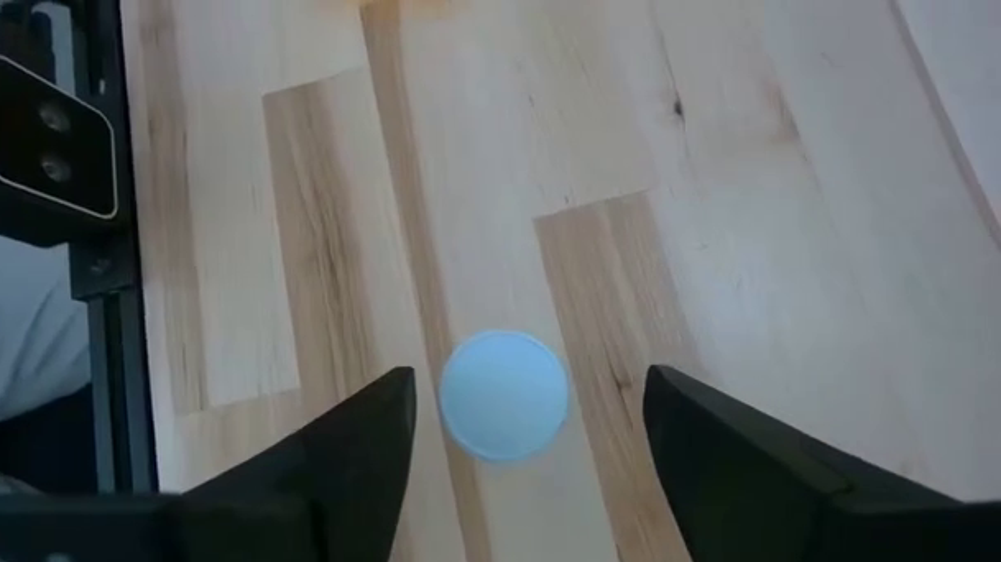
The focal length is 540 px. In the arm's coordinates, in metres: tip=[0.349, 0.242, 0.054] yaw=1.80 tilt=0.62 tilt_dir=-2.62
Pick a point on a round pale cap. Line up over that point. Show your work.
Round pale cap: pixel (505, 395)
Going straight down, the gripper lands at: (537, 386)
Offset right in the image ≈ -0.007 m
Offset up in the image ≈ -0.002 m
Image right, in the arm's axes = (cos(yaw), sin(yaw)) = (cos(1.80), sin(1.80)) = (-0.227, 0.974)
Image up, in the arm's axes = (-sin(yaw), cos(yaw)) = (-0.974, -0.227)
Move = offset right × image right + offset up × image up = -0.007 × (-0.227, 0.974) + (-0.002) × (-0.974, -0.227) = (0.004, -0.006) m
New position = tip + move = (0.349, 0.242) + (0.004, -0.006) = (0.353, 0.236) m
Length of the move = √(0.004² + (-0.006)²) = 0.007 m
Lined up to begin with (within 0.02 m)? 0.007 < 0.02, so yes
